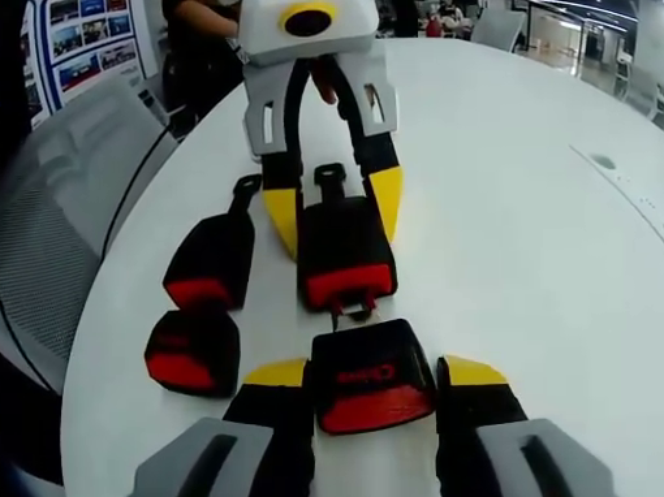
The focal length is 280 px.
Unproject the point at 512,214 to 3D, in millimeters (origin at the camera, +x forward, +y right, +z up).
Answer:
(178, 138, 26)

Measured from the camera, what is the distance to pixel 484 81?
1.484ft

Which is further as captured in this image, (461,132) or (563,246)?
(461,132)

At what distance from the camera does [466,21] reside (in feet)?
11.493

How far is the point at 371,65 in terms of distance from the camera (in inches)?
5.53

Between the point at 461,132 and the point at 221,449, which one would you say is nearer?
the point at 221,449

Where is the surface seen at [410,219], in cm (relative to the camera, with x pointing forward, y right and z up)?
(19.3, 5.7, 2.1)

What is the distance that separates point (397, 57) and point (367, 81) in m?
0.771

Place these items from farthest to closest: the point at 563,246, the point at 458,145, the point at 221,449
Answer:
the point at 458,145 → the point at 563,246 → the point at 221,449

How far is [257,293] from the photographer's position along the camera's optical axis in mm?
173

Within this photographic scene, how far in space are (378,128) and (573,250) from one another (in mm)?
165

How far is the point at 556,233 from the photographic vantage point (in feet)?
0.512

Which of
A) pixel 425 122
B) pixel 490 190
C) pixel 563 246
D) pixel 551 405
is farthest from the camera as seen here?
pixel 425 122

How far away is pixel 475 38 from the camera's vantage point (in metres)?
1.140

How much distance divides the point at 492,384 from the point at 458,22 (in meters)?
5.997

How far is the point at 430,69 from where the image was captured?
1.781 ft

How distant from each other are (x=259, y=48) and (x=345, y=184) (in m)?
0.141

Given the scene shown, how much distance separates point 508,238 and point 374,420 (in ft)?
0.488

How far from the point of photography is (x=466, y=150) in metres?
0.250

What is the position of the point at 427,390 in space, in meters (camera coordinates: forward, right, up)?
(0.094, 0.036, -0.057)

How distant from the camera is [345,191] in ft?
0.748

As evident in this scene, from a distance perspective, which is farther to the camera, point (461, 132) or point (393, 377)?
point (461, 132)
